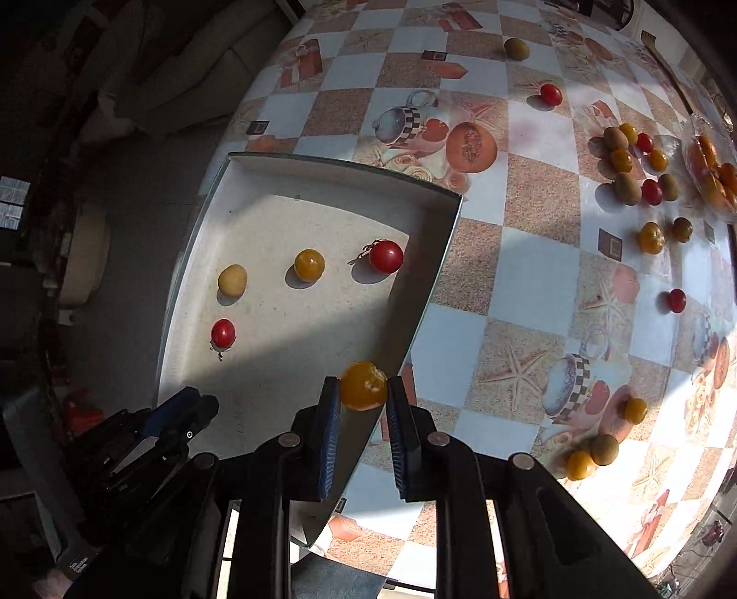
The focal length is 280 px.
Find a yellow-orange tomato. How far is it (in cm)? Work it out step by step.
Location: (363, 385)
Edge pixels: (363, 361), (363, 411)
Apparent size = 411 - 361 = 50 px
Actual size ≈ 2.1 cm
Distance = focal length · actual size / apparent size = 280 · 2.1 / 50 = 11.8 cm
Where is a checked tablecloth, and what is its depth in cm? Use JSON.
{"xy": [529, 295], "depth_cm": 17.0}
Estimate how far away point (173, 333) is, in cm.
23.3
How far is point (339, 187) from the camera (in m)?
0.212
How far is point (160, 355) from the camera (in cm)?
22.5
